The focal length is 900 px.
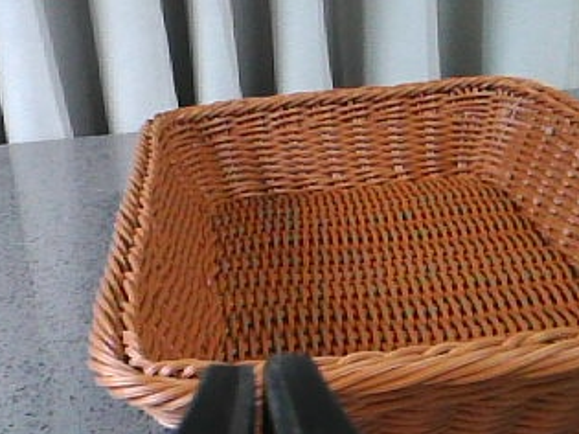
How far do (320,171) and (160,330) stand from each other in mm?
260

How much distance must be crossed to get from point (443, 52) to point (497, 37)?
0.154 feet

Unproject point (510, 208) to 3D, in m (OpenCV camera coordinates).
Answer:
(0.121, -0.005, 0.498)

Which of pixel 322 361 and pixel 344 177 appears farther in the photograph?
pixel 344 177

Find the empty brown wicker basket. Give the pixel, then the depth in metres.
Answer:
(460, 381), 0.253 metres

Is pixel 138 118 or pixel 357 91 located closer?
pixel 357 91

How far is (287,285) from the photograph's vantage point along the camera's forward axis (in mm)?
436

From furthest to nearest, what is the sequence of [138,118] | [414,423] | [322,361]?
[138,118], [414,423], [322,361]

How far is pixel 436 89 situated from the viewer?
54.9 cm

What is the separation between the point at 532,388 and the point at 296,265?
0.205 m

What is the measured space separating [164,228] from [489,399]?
7.03 inches

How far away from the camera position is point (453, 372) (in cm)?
25.2

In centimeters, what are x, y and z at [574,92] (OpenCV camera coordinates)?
(24.5, -10.7, 78.0)

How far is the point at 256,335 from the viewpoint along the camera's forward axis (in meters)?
0.393

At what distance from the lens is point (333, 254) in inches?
18.27

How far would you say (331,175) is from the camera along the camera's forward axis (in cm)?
55.4

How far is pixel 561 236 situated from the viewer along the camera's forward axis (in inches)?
17.69

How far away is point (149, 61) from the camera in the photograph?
2.456ft
